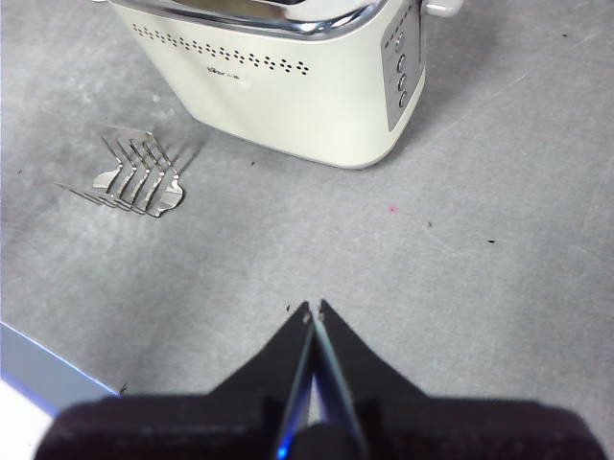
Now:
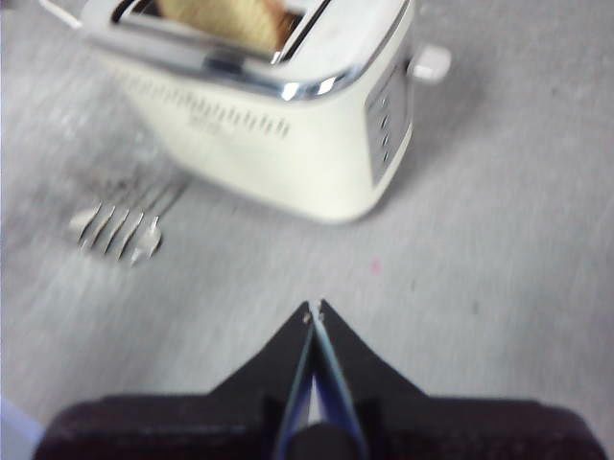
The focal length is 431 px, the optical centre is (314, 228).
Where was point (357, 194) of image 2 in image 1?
[374, 137]
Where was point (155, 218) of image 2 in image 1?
[177, 175]
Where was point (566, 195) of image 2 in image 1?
[578, 133]
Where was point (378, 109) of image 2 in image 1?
[394, 48]
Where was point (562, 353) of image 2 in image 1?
[575, 280]
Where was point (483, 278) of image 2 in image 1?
[497, 215]
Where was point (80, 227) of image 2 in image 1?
[104, 185]
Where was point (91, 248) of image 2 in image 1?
[117, 204]
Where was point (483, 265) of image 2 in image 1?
[497, 204]
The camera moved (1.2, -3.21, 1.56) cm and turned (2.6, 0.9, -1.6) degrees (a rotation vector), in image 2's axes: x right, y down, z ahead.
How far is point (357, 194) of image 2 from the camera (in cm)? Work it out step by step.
Match in image 1: (374, 137)
Lens distortion: small
With the camera's turn undone = (374, 137) rotated by (-2.6, -0.9, 1.6) degrees = (369, 159)
Disparity in y = 159 - 194 = -35 px
Pixels from centre = 159 - 228 = -69 px
Depth = (focal length · move down - pixels from centre · move ahead) / disparity = (431 · (-3.21) - (-69) · 1.56) / (-35) = (-1383.51 - (-107.64)) / (-35) = -1275.87 / (-35) = 36.5 cm
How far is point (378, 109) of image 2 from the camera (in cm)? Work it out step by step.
Match in image 1: (394, 48)
Lens distortion: small
With the camera's turn undone = (394, 48) rotated by (-2.6, -0.9, 1.6) degrees = (390, 73)
Disparity in y = 73 - 109 = -36 px
Pixels from centre = 73 - 228 = -155 px
Depth = (focal length · move down - pixels from centre · move ahead) / disparity = (431 · (-3.21) - (-155) · 1.56) / (-36) = (-1383.51 - (-241.8)) / (-36) = -1141.71 / (-36) = 31.7 cm
